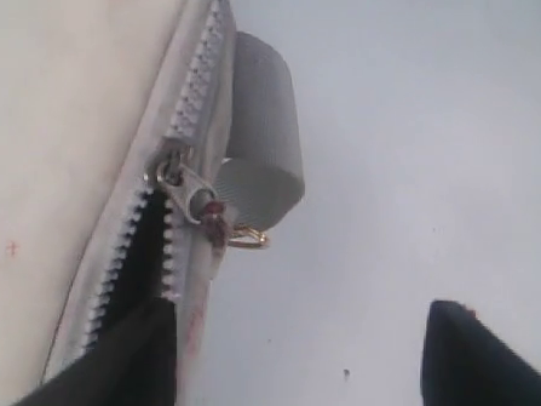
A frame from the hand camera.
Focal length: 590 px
Which is closer to where the photo was taken from, the surface at [316, 284] or the surface at [162, 405]? -> the surface at [162, 405]
Which is closer to where the photo was taken from, the surface at [488, 46] or the surface at [236, 256]? -> the surface at [236, 256]
Which is closer to where the photo was taken from, the surface at [241, 325] or the surface at [402, 152]? -> the surface at [241, 325]
